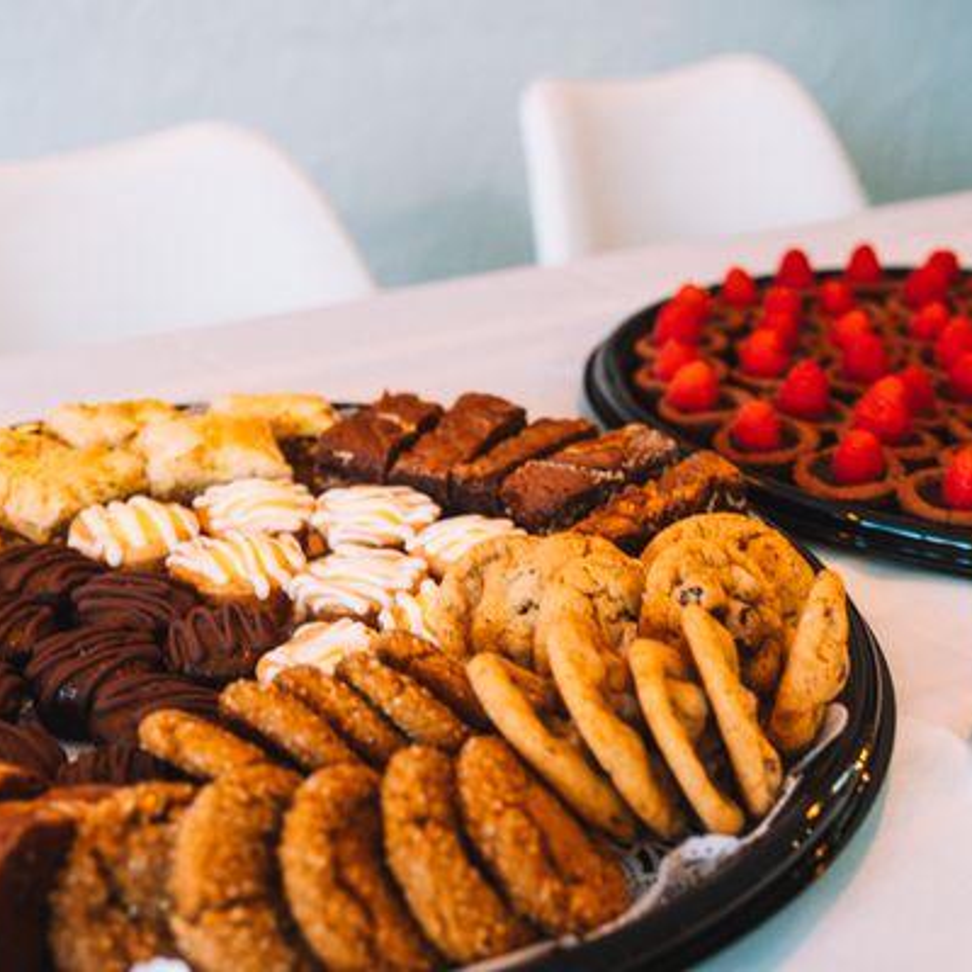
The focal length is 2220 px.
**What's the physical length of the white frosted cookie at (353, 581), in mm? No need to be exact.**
37

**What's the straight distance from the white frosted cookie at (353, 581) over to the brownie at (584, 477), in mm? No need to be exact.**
84

